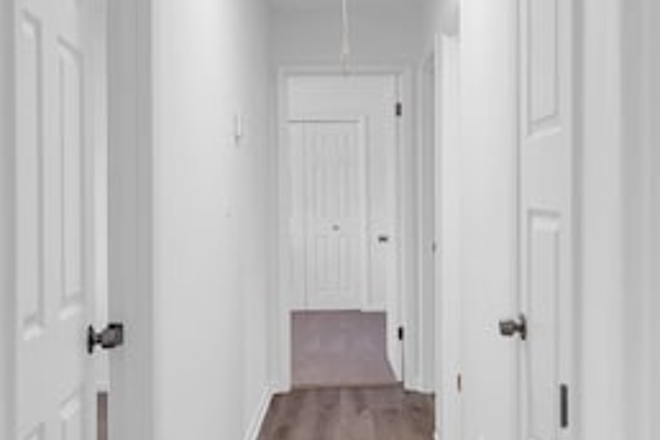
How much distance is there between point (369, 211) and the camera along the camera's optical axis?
8357 millimetres

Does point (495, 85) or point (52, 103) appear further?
point (495, 85)

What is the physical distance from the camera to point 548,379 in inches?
71.2

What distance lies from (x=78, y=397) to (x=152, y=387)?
0.20 metres

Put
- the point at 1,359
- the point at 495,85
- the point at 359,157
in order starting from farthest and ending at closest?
1. the point at 359,157
2. the point at 495,85
3. the point at 1,359

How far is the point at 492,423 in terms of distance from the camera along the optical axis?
2490mm

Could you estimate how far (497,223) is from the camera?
240cm

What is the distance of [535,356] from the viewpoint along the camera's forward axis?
1916mm

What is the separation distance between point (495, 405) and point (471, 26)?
1.31 metres

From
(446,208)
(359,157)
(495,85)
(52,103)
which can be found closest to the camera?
(52,103)

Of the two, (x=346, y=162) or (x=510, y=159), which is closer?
(x=510, y=159)

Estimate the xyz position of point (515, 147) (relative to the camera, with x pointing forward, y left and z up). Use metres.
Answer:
(2.12, -0.49, 0.19)

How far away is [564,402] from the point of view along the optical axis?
164cm

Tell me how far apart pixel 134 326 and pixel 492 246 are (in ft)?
3.57

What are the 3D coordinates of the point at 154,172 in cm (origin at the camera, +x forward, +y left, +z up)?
(201, 42, 12)

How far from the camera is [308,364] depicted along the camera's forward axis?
5.90 meters

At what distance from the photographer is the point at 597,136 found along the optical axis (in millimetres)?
1413

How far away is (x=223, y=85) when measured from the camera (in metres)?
3.20

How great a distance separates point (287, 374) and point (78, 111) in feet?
11.1

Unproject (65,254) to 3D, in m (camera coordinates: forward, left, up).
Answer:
(1.73, 0.54, -0.07)

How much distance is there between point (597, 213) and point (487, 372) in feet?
4.07

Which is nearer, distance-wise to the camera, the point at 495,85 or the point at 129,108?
the point at 129,108

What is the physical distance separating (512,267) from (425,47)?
8.70 ft
